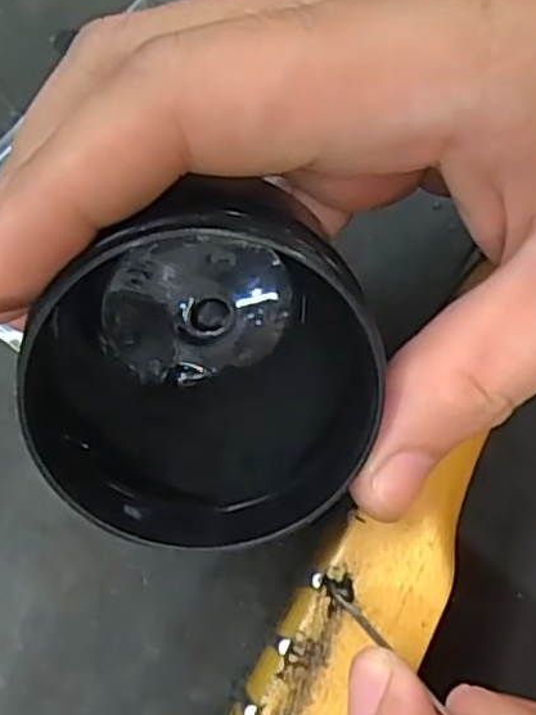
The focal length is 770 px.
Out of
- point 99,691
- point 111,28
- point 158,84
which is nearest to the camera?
point 158,84

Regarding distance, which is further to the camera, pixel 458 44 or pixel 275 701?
pixel 275 701

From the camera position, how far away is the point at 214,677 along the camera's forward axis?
0.674 feet

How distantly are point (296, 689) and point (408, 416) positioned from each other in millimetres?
57

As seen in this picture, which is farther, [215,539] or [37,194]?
[215,539]

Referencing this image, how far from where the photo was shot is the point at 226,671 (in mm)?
206

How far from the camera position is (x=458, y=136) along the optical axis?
0.124m

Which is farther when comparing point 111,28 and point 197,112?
point 111,28

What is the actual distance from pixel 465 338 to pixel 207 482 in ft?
0.220

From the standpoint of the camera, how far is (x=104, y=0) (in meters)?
0.274

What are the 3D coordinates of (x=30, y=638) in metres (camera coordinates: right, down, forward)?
(-0.062, 0.074, 0.205)

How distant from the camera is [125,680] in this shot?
0.204 meters

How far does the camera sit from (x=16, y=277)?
128 millimetres

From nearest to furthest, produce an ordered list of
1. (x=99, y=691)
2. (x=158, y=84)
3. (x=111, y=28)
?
(x=158, y=84)
(x=111, y=28)
(x=99, y=691)

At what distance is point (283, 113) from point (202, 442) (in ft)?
0.278

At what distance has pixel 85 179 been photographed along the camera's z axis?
12.1 centimetres

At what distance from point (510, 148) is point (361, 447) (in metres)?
0.060

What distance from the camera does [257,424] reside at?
0.179 m

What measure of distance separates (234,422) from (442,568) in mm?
55

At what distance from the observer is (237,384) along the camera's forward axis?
0.591ft

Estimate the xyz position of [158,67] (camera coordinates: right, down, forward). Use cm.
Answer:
(-1.7, -4.5, 11.7)

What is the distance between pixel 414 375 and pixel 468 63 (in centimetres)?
5.8

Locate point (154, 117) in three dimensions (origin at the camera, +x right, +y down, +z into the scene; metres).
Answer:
(-0.018, -0.038, 0.118)
